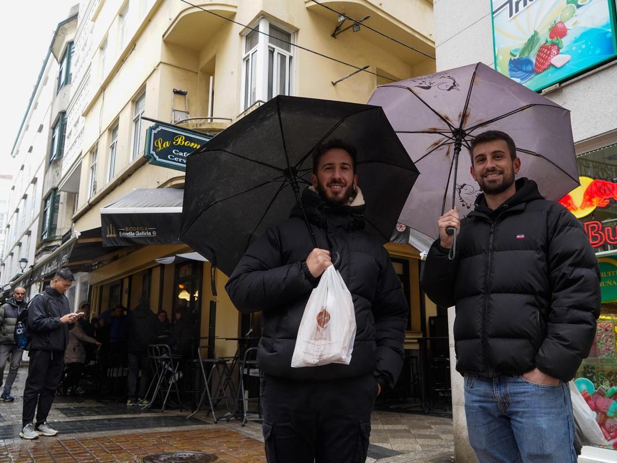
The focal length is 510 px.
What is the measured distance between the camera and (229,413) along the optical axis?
8.18m

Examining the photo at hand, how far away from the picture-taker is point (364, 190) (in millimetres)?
3096

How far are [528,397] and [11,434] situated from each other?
665 cm

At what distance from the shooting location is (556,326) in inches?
82.3

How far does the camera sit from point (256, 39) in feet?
34.5

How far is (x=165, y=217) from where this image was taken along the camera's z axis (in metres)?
8.70

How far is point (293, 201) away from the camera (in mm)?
3062

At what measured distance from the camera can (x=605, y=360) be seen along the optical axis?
4540mm

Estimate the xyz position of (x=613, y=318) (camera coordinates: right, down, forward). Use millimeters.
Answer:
(2674, 759, 4477)

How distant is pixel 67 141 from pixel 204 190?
79.3ft

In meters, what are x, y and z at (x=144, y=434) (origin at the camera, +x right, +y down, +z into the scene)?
(-2.14, 2.64, 6.72)

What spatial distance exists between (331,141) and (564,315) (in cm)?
138

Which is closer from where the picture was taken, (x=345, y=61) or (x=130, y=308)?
(x=345, y=61)

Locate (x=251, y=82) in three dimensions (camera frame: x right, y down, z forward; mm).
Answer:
(-1146, -3016, 10430)

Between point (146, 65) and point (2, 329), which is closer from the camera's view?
point (2, 329)

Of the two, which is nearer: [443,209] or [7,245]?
[443,209]

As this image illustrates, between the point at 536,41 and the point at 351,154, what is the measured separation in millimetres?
3490

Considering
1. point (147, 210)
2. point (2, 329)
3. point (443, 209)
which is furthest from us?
point (2, 329)

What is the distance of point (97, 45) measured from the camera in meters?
19.1

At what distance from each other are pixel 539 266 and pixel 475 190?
1188 millimetres

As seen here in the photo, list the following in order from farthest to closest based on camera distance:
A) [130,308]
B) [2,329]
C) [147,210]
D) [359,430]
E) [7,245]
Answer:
1. [7,245]
2. [130,308]
3. [2,329]
4. [147,210]
5. [359,430]

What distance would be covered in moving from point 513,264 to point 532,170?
1.02 metres

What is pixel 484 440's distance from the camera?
7.85 feet
